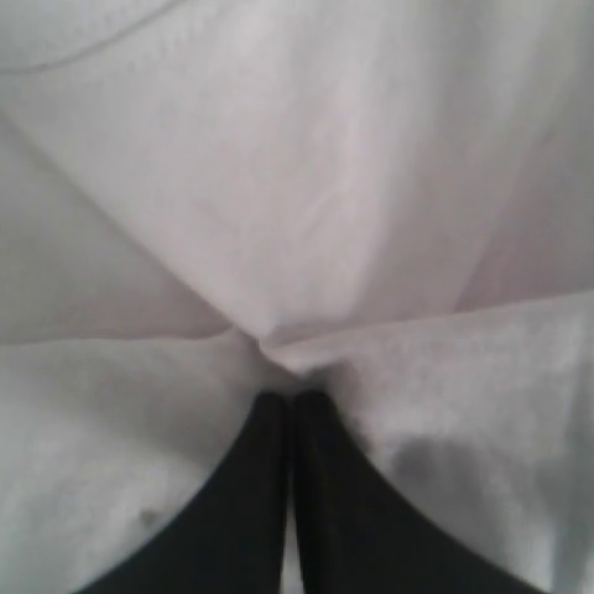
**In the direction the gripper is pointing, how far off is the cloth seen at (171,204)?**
7 millimeters

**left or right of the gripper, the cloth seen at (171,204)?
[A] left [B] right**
[A] left

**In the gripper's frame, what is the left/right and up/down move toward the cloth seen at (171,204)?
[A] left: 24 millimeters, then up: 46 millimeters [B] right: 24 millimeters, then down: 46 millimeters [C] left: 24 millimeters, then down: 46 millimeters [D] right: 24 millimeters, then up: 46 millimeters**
[A] left: 24 millimeters, then up: 46 millimeters

